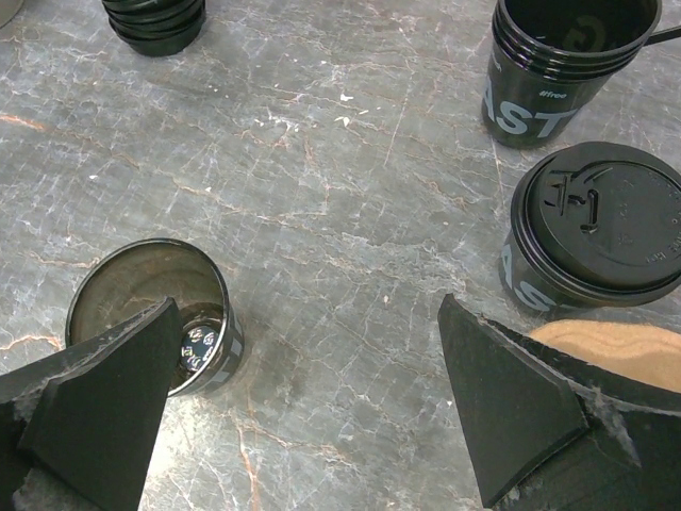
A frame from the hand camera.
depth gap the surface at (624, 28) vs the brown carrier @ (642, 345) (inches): 2.5
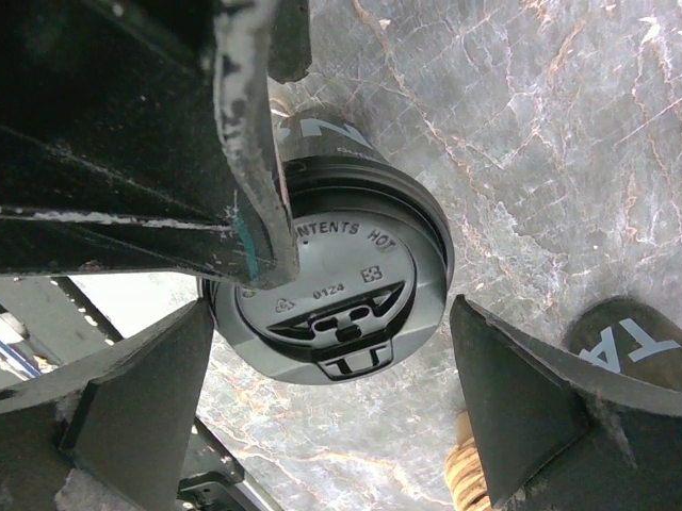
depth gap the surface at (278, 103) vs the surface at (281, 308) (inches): 2.7
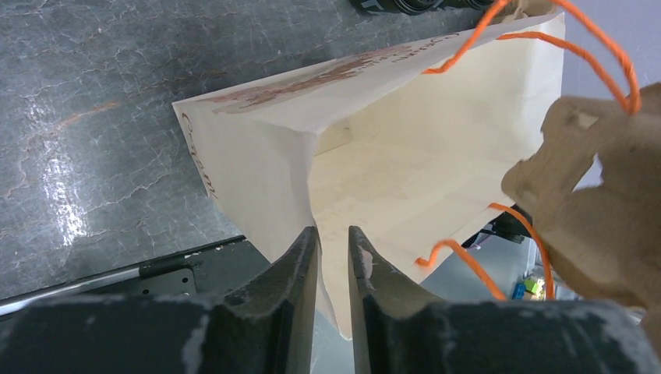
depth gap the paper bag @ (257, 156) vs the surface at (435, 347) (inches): 5.5
